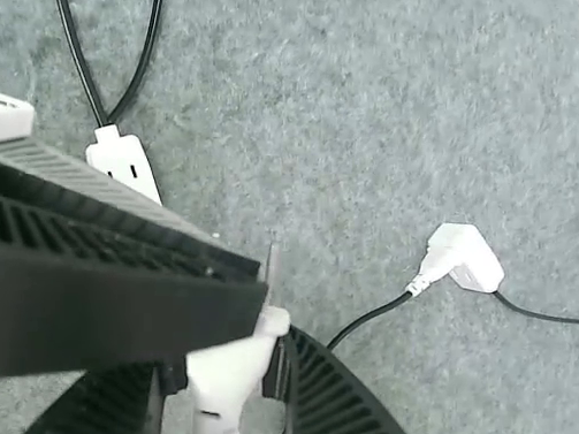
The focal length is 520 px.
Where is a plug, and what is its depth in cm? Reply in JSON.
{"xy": [459, 252], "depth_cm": 33.9}
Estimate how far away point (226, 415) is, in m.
0.12
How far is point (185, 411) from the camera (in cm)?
30.7
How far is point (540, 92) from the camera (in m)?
0.39
